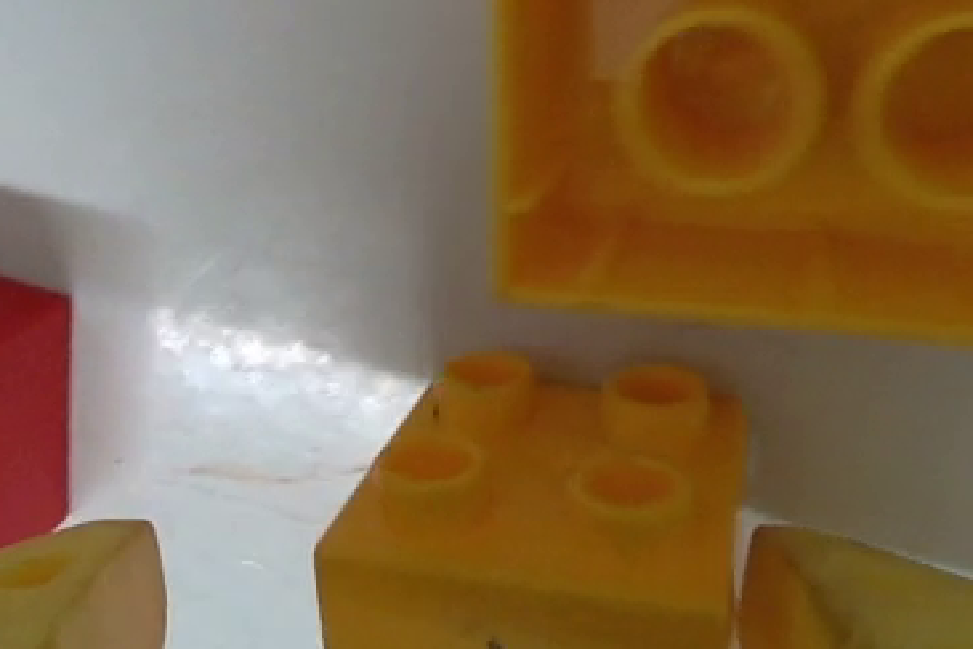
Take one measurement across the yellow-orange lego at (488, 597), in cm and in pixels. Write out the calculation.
True size ≈ 3.2 cm
Opposite edges: (320, 597), (729, 597)
Size in the image = 729 − 320 = 409 px
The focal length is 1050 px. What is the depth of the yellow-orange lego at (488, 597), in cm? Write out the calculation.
Distance = focal length × true size ÷ size in the image = 1050 × 3.2 ÷ 409 = 8.2 cm
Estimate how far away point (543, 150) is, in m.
0.080
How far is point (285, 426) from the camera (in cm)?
11.8
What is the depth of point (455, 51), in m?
0.099
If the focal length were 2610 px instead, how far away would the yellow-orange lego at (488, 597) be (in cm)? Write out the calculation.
Distance = focal length × true size ÷ size in the image = 2610 × 3.2 ÷ 409 = 20.4 cm
